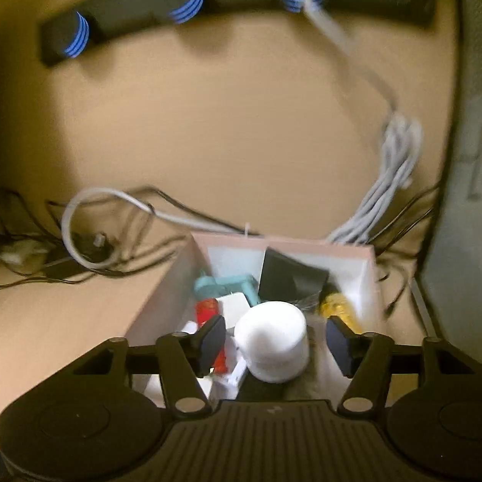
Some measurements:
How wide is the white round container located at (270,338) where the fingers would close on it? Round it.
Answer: 2 in
